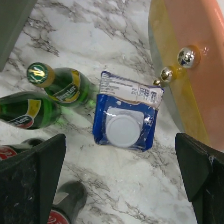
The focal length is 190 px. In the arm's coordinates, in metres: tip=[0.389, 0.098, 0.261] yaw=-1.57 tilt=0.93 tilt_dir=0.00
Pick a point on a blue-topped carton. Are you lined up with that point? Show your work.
Blue-topped carton: at (125, 122)
Where the gripper would land if lowered vertically: (120, 135)
Error right in the image ≈ 0.004 m
Error up in the image ≈ 0.011 m
Image right, in the arm's axes = (cos(yaw), sin(yaw)) = (cos(-1.57), sin(-1.57)) = (0.001, -1.000)
Image up, in the arm's axes = (-sin(yaw), cos(yaw)) = (1.000, 0.001)
Move = error right · image right + error up · image up = 0.004 · (0.001, -1.000) + 0.011 · (1.000, 0.001) = (0.011, -0.004) m
Target = tip + move = (0.389, 0.098) + (0.011, -0.004) = (0.400, 0.094) m
Length of the move = √(0.011² + (-0.004)²) = 0.012 m
Lined up (within 0.02 m)? 0.012 < 0.02, so yes
